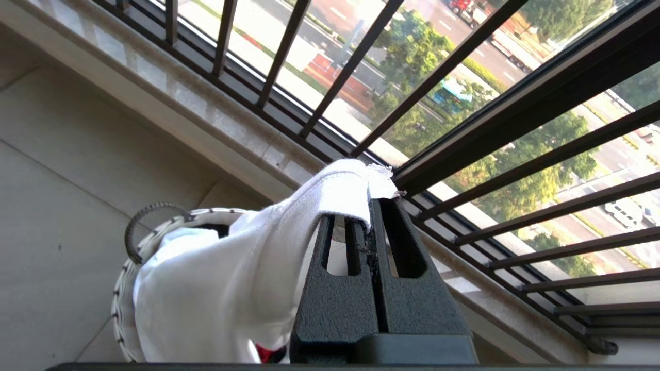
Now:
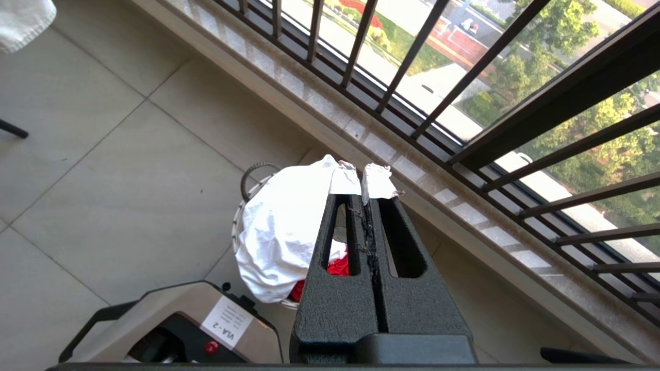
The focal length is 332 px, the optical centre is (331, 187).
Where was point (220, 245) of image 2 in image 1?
[90, 324]
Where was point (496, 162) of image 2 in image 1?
[429, 190]
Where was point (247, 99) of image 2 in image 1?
[127, 122]
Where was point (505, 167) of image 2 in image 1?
[439, 196]
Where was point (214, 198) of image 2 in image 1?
[79, 256]
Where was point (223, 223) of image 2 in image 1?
[93, 290]
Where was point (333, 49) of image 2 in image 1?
[246, 64]
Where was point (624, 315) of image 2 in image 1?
[547, 330]
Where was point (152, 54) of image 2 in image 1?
out of view
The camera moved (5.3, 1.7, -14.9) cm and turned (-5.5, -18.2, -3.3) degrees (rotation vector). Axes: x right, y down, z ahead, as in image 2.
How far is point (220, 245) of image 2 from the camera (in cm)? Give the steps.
Same point in image 1: (90, 324)
Lens distortion: small
Without the rotation = (90, 324) rotated by (5.5, 18.2, 3.3) degrees = (224, 262)
Parallax in y = 262 − 245 = 17 px
Pixels from centre = 262 − 187 = 75 px
Depth = (focal length × move down − pixels from centre × move ahead) ÷ parallax = (332 × 1.7 − 75 × (-14.9)) ÷ 17 = (564.4 − (-1117.5)) ÷ 17 = 1681.9 ÷ 17 = 98.9 cm
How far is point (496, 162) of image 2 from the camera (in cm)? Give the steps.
Same point in image 1: (429, 190)
Lens distortion: small
Without the rotation = (429, 190) rotated by (5.5, 18.2, 3.3) degrees = (562, 166)
Parallax in x = 562 − 496 = 66 px
Pixels from centre = 562 − 331 = 231 px
Depth = (focal length × move right − pixels from centre × move ahead) ÷ parallax = (332 × 5.3 − 231 × (-14.9)) ÷ 66 = (1759.6 − (-3441.9)) ÷ 66 = 5201.5 ÷ 66 = 78.8 cm
